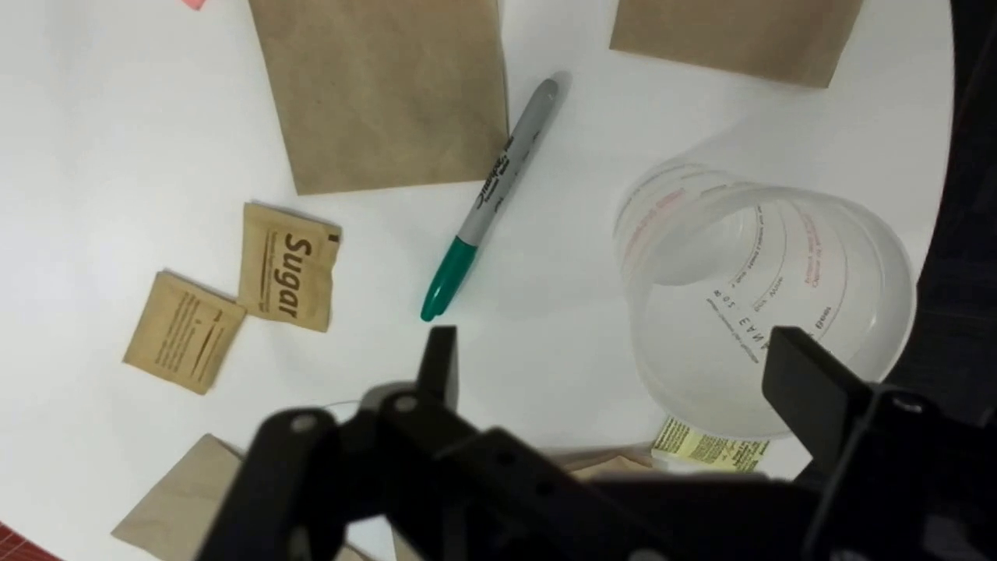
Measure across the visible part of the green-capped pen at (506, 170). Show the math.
Physical span ≈ 13.6 cm
Edges: (425, 321), (555, 80)
Span in pixels = √((555 − 425)² + (321 − 80)²) = 274 px
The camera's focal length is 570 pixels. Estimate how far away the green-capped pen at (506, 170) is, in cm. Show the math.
Distance = focal length × physical span ÷ span in pixels = 570 × 13.6 ÷ 274 = 28.3 cm
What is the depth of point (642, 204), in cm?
24.4
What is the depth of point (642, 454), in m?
0.344
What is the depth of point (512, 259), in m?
0.296
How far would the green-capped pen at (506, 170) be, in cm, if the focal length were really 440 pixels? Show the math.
Distance = focal length × physical span ÷ span in pixels = 440 × 13.6 ÷ 274 = 21.8 cm
